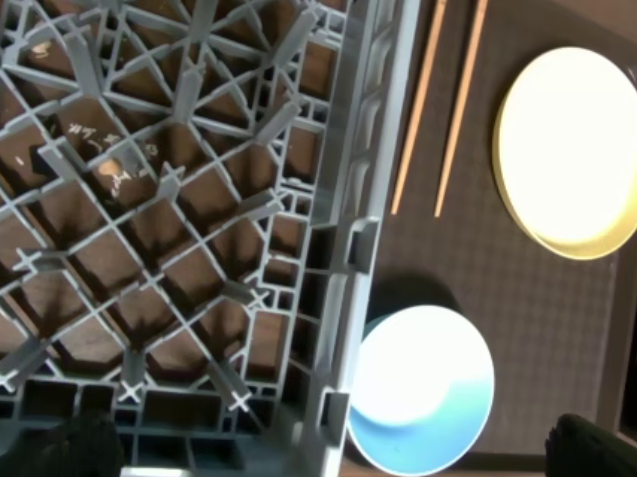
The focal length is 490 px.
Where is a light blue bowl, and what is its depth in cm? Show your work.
Pixel: (410, 443)
Edge pixels: (410, 475), (435, 307)
Size in pixels = sqrt((435 - 410)^2 + (475 - 307)^2) = 170 px
Real size: about 11.8 cm
Depth = focal length * real size / size in pixels = 490 * 11.8 / 170 = 34.0 cm
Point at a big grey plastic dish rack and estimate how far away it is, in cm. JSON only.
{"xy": [215, 473], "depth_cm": 27.2}
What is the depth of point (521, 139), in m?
0.418
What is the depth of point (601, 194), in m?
0.452
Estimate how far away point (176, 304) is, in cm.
31.5
